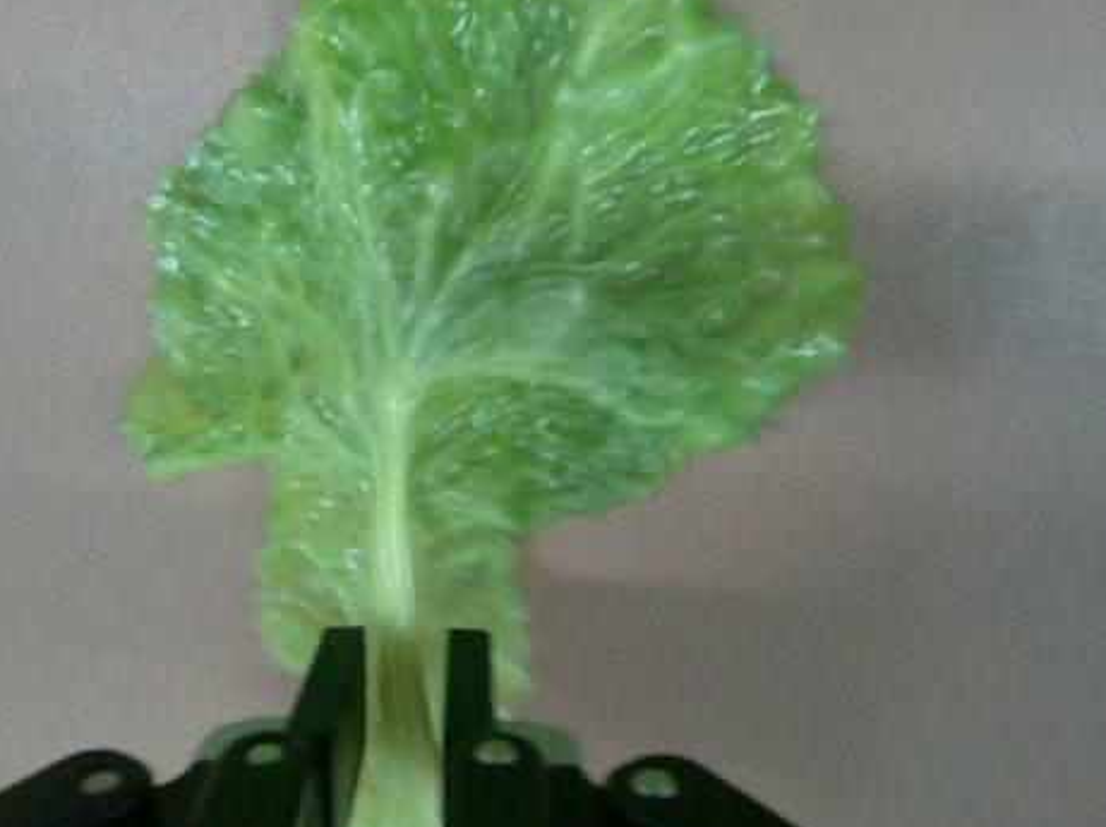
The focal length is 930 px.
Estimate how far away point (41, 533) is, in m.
0.19
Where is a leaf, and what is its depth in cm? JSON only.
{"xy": [493, 298], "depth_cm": 16.1}
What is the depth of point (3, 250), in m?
0.18
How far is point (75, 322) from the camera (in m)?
0.18
